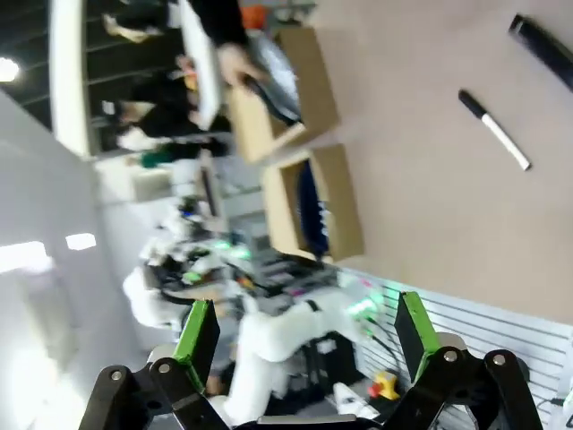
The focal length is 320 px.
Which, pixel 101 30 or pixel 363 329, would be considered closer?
pixel 363 329

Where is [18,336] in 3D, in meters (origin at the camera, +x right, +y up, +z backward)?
(-1.998, -0.853, -1.732)

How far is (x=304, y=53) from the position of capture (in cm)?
64.3

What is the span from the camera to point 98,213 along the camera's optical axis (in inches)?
205.49

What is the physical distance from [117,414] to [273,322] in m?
0.83

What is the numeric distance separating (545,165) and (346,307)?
0.75 meters

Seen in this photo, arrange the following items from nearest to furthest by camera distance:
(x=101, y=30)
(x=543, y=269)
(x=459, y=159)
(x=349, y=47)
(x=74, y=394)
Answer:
(x=543, y=269)
(x=459, y=159)
(x=349, y=47)
(x=74, y=394)
(x=101, y=30)

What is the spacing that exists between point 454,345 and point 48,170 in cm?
452.4

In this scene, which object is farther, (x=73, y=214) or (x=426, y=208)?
(x=73, y=214)

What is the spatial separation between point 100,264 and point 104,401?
5.35 metres

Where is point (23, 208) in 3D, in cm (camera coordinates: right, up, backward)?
(-255.3, 13.2, -244.5)

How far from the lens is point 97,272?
4.23 metres

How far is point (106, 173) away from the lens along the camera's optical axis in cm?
526.1

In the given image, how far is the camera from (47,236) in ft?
9.39

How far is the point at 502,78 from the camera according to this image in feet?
1.02

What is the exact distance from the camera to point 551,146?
276 mm

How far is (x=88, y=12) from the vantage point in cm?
468.1

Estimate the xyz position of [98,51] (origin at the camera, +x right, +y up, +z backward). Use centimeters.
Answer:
(-370.6, 335.0, -505.8)

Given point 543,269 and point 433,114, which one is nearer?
point 543,269

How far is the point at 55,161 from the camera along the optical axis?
3.65 metres

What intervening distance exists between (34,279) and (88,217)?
2.46 metres

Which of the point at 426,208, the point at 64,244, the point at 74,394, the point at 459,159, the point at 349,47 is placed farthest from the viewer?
the point at 64,244

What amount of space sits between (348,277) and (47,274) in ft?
9.93
